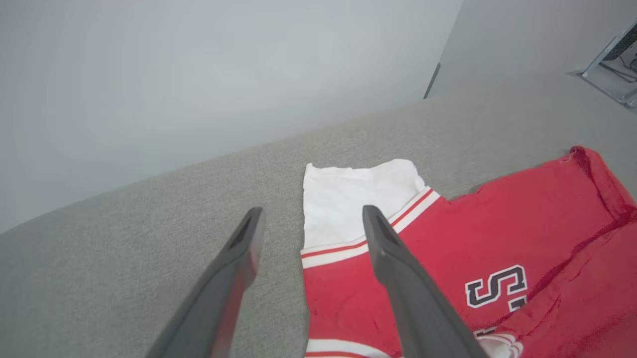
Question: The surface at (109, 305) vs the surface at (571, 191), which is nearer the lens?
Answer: The surface at (109, 305).

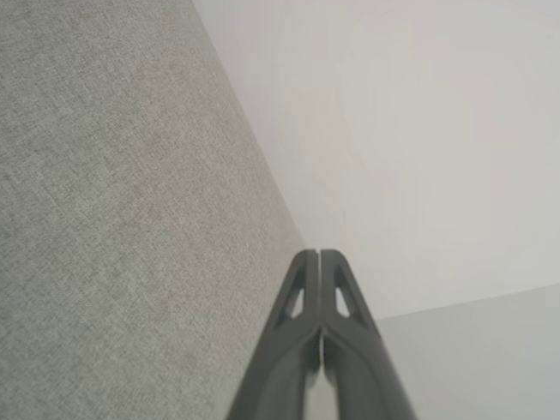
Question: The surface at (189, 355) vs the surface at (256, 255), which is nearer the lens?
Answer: The surface at (189, 355).

